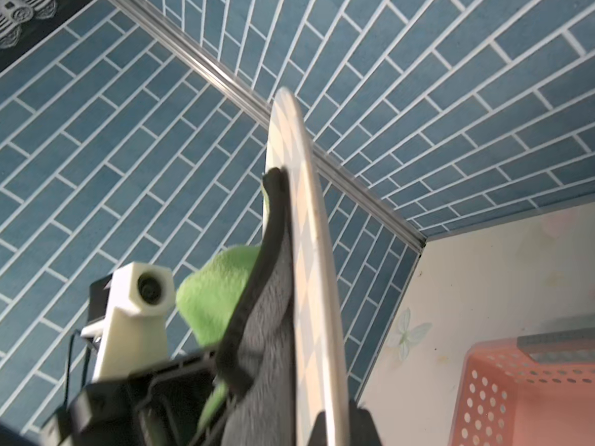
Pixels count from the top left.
In this photo, of the spot at pixel (179,210) and the spot at pixel (270,34), the one closer to the camera is the spot at pixel (270,34).
The spot at pixel (85,21) and the spot at pixel (594,14) sit about 31 inches from each other.
In this photo, of the spot at pixel (594,14) and the spot at pixel (561,204), the more distant one is the spot at pixel (561,204).
